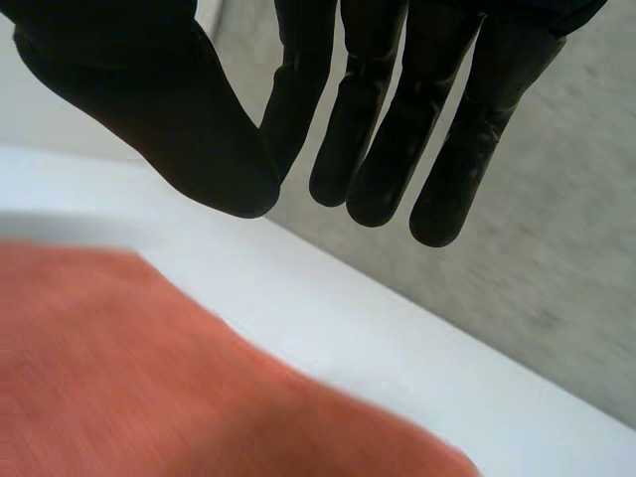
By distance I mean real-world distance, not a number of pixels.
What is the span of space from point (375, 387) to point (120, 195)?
44.4cm

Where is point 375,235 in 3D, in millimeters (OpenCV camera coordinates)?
(99, 0, 643)

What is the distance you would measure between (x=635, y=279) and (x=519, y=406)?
21.3cm

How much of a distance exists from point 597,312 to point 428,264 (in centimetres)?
21.9

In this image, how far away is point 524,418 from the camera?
0.40 metres

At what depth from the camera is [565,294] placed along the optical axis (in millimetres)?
503

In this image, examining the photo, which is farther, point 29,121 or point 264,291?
point 29,121

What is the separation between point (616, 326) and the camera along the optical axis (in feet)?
1.56

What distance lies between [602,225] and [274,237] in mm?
461

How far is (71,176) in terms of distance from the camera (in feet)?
1.88

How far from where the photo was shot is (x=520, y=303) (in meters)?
0.53

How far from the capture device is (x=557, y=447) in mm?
377

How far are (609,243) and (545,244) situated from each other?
0.07 metres

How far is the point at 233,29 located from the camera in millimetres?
799

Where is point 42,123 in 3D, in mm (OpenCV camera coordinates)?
(-448, -184, 638)

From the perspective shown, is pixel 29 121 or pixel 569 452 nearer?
pixel 569 452

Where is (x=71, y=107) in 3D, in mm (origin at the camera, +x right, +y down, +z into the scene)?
(-417, -218, 664)

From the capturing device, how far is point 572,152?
1.619 ft

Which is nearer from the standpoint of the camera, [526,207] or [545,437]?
[545,437]

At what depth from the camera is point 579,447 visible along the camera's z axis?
390mm

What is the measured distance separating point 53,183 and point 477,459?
0.58m
